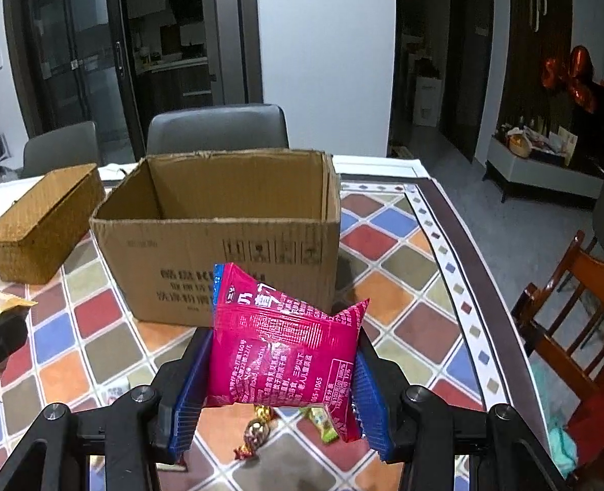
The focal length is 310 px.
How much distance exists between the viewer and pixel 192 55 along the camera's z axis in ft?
9.808

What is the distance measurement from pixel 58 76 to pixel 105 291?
1.818 m

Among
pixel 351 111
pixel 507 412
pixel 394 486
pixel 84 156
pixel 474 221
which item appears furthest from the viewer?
pixel 474 221

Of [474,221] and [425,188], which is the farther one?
[474,221]

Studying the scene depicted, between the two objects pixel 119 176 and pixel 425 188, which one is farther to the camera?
pixel 119 176

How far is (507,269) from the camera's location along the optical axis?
1.464 metres

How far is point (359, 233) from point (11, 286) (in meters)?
0.611

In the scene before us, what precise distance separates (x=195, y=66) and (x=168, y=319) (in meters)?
3.394

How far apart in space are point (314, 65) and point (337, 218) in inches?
48.98

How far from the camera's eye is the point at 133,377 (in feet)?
0.929

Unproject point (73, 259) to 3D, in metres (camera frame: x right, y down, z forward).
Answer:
(-0.386, 0.023, 0.430)

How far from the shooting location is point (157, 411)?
6.5 cm

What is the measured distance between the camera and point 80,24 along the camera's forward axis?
1081 millimetres

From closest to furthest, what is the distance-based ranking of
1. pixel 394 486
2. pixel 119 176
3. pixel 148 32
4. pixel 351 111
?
pixel 394 486 < pixel 119 176 < pixel 351 111 < pixel 148 32

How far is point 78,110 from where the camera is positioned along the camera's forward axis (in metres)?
1.409

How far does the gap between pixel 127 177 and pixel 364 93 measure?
1.256m

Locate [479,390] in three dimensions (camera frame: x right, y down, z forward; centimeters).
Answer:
(19.2, 15.2, 27.2)

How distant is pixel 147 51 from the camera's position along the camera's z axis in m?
2.941

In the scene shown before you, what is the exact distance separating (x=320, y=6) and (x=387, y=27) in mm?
300

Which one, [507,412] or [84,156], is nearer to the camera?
[507,412]

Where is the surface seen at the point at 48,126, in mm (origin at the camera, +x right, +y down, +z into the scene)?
(-1640, -795, 1453)

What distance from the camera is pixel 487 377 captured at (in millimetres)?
282

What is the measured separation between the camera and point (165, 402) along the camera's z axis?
0.066 metres
